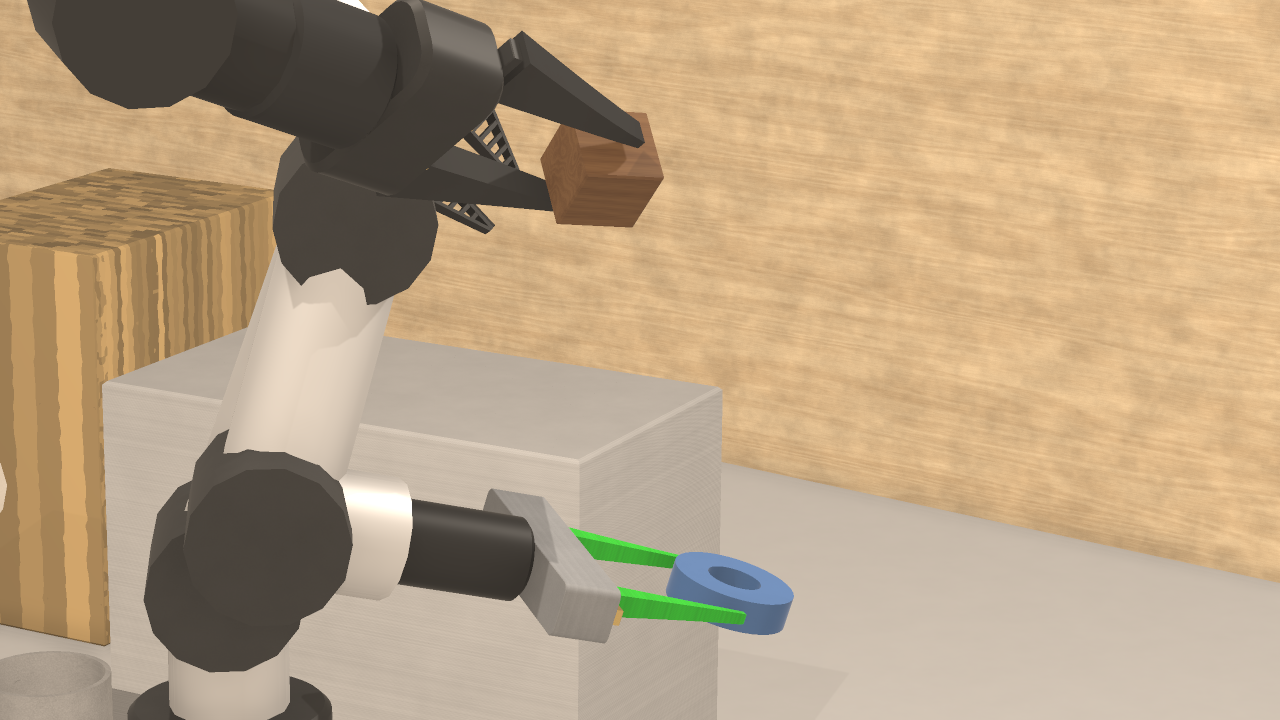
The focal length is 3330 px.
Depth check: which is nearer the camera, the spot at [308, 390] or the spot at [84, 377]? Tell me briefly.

The spot at [308, 390] is closer to the camera.

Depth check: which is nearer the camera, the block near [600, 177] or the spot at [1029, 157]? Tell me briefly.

The block near [600, 177] is closer to the camera.

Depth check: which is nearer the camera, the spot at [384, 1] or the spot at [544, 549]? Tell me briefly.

The spot at [544, 549] is closer to the camera.

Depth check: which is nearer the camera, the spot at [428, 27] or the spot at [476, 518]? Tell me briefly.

The spot at [428, 27] is closer to the camera.

